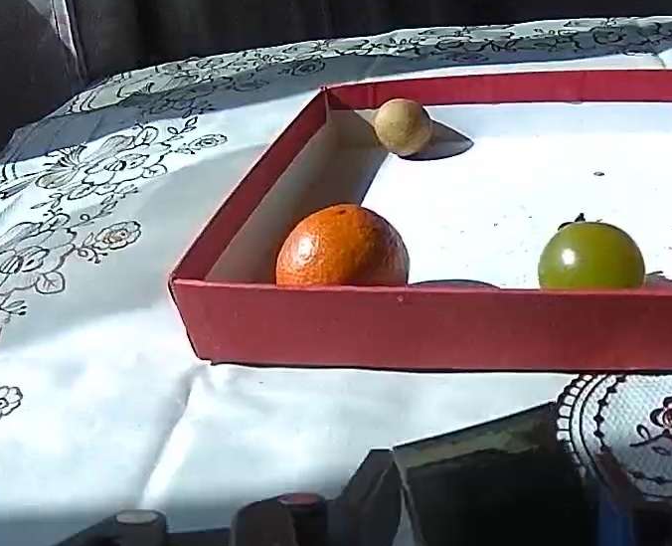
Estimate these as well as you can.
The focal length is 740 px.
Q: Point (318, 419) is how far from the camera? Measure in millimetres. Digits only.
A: 225
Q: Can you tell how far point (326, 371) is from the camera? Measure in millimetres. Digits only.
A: 241
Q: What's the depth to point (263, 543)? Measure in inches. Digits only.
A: 4
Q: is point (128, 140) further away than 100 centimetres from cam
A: no
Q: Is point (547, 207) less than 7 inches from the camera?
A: no
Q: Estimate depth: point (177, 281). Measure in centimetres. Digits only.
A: 24
